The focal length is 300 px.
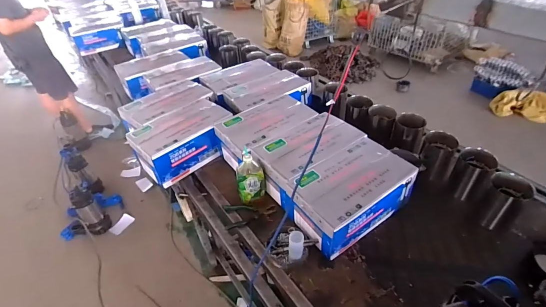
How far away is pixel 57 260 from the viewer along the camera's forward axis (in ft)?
6.531

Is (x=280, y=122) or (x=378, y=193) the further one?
(x=280, y=122)

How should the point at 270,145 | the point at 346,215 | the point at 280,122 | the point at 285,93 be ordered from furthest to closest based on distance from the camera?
the point at 285,93, the point at 280,122, the point at 270,145, the point at 346,215

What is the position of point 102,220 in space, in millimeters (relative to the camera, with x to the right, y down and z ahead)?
(-1174, 465, 2067)

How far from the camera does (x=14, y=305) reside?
1830mm

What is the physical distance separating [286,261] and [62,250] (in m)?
1.821

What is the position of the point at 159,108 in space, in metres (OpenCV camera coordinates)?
(-0.536, -0.212, 1.429)

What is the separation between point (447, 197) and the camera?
3.690 ft

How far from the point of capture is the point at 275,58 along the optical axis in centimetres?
191.4

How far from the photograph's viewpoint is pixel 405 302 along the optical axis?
0.845 m

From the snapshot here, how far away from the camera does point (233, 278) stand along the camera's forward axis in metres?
1.621

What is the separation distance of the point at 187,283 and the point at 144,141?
1.006m

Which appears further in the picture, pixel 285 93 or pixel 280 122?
pixel 285 93

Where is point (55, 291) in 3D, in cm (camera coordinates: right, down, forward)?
(-134.9, 85.7, 185.4)

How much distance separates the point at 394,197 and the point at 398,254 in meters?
0.189

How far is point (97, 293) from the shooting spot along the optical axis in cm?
175.2

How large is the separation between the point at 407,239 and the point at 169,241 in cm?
158.9

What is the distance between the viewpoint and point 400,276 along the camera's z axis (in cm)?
92.0

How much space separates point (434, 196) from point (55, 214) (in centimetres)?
259.0

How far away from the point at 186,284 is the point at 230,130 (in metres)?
1.088

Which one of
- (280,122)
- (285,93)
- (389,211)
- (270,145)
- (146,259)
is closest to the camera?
(389,211)

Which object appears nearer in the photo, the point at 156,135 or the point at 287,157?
the point at 287,157

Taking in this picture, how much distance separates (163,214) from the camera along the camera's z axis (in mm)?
2232
